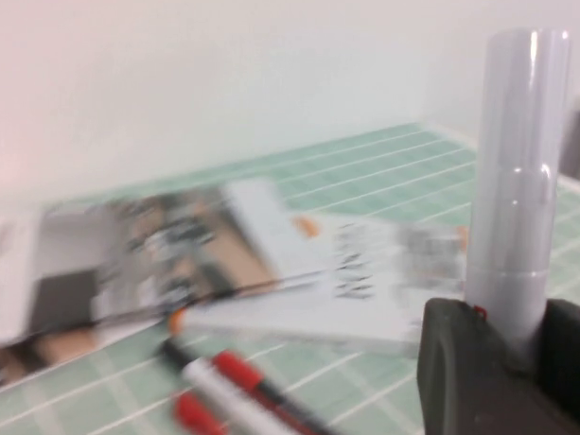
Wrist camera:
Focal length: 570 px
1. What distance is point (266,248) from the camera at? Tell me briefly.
Approximately 53.0 centimetres.
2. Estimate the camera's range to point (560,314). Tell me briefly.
It's about 10.9 centimetres away.
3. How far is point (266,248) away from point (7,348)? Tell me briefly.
About 22.6 centimetres apart.
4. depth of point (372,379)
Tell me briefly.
Point (372,379) sits about 42.2 centimetres away.
